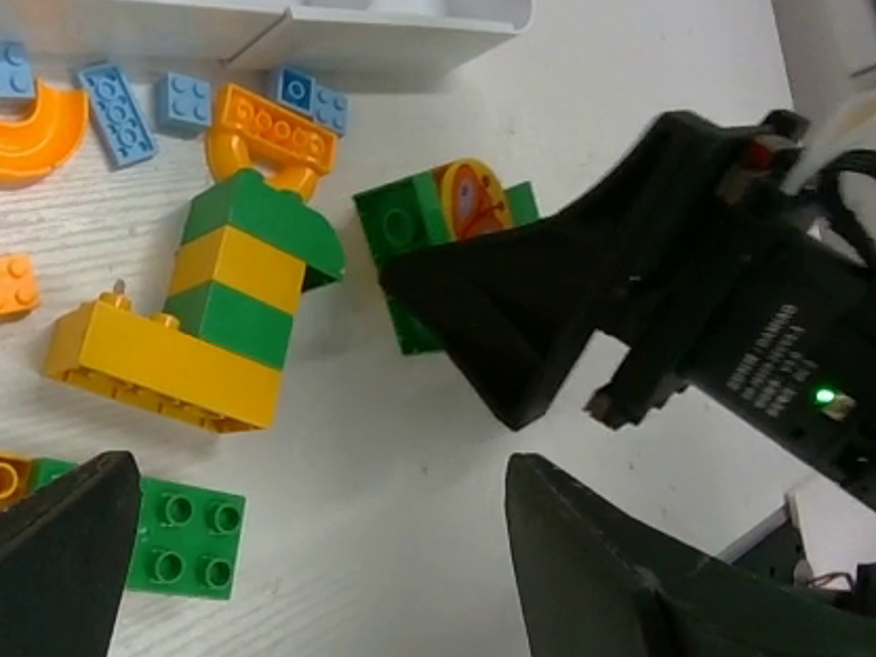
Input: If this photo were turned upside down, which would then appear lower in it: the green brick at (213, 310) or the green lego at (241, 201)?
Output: the green lego
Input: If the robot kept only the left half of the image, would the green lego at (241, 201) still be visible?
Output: yes
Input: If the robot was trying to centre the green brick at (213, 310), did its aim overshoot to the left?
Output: no
